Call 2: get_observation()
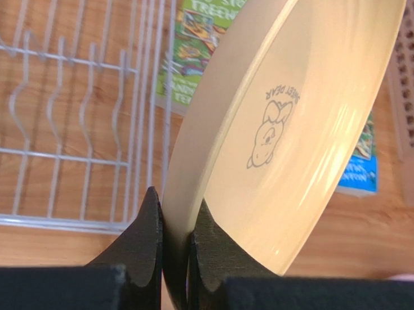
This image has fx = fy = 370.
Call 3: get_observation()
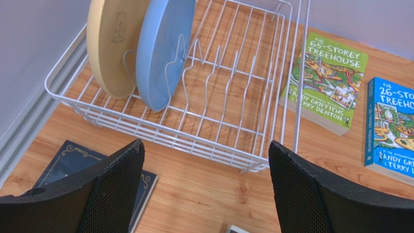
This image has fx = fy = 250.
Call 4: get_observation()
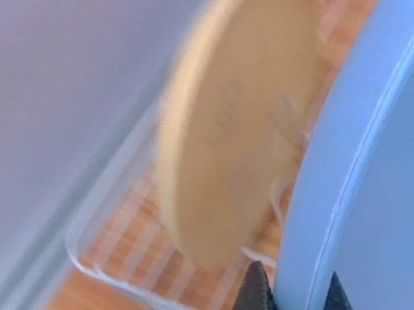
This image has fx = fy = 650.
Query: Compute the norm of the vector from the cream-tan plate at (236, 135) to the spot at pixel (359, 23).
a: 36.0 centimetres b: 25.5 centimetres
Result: b
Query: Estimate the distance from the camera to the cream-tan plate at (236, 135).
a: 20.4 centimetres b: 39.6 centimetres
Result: b
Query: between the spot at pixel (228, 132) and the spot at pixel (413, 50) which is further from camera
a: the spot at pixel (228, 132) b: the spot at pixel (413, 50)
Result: a
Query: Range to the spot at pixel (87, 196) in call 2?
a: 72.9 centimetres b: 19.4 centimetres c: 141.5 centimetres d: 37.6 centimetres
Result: d
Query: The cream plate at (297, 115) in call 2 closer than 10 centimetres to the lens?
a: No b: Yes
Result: a
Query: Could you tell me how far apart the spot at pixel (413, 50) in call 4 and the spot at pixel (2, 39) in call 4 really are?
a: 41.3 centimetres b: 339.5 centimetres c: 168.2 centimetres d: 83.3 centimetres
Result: a
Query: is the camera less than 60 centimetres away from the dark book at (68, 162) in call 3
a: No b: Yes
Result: b
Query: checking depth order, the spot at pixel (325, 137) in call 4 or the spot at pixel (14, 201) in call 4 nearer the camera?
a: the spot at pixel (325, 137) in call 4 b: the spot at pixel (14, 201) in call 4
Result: a
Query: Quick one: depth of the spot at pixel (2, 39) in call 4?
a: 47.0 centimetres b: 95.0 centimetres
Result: a
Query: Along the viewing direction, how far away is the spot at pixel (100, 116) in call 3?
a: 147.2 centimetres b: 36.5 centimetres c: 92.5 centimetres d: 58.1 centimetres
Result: b
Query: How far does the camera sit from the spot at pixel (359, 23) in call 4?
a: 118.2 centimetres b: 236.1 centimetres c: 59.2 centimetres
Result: c
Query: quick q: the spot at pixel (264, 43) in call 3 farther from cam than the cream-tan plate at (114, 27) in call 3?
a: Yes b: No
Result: a
